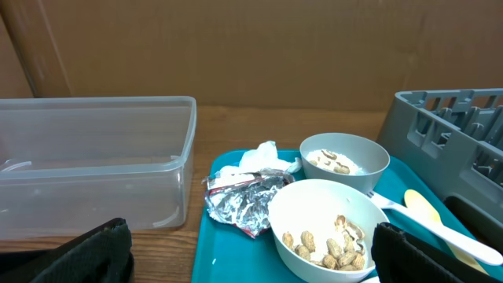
### Which direction, left or right, is a sideways-moving arm going if it passes over the foil located at column 240, row 192 before the yellow spoon located at column 416, row 203? Answer in JSON.
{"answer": "right"}

### If the gripper swept sideways toward the yellow spoon located at column 416, row 203, which of its sides, left or right, would the gripper reach first, as seen from the camera? Answer in JSON.
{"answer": "left"}

